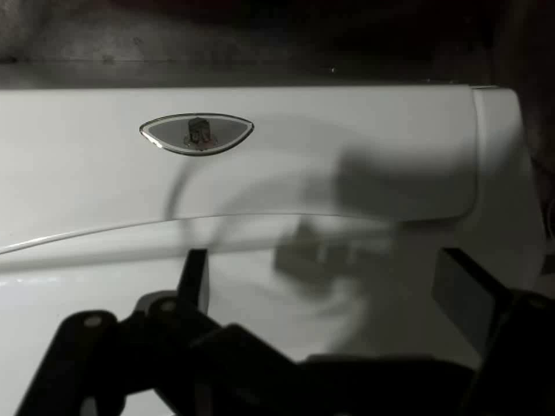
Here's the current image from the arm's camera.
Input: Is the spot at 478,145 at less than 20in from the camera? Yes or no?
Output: yes
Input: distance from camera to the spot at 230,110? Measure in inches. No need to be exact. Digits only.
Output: 14
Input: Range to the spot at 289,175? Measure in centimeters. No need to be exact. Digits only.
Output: 37
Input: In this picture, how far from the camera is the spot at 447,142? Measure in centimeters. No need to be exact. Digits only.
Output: 40
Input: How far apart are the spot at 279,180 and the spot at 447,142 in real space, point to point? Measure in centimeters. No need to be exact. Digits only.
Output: 16
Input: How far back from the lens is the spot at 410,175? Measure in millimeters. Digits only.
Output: 397
